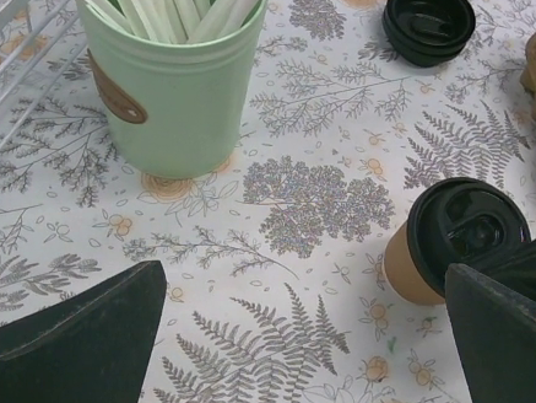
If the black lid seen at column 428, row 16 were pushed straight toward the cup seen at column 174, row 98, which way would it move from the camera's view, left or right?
left
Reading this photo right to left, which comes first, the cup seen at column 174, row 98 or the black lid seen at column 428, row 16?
the black lid
